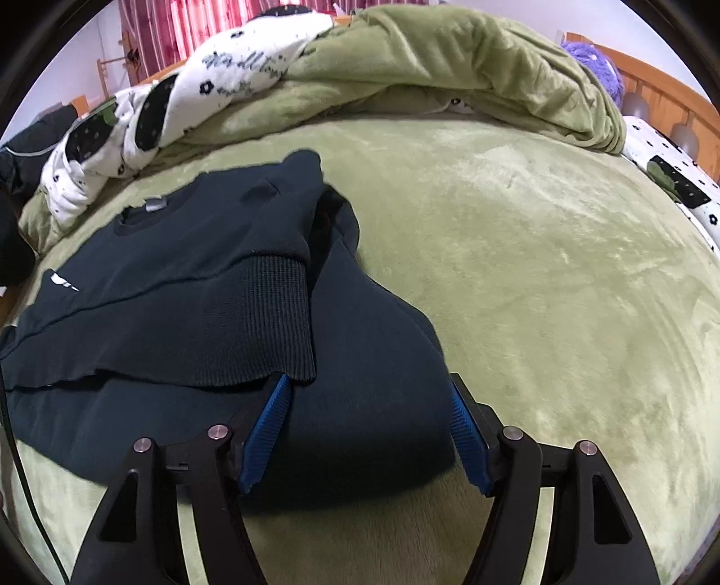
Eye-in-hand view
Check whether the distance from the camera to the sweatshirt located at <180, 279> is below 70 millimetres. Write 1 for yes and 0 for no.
0
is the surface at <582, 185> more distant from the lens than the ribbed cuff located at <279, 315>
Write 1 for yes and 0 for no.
1
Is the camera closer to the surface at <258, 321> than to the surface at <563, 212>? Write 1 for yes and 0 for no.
1
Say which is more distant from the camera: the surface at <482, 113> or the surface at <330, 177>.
the surface at <482, 113>
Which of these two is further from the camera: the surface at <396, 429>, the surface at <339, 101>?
the surface at <339, 101>
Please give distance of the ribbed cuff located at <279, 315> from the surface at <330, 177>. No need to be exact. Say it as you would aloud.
two hundred six millimetres
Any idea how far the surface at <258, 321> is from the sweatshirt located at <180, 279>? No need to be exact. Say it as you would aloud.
seventy-nine millimetres
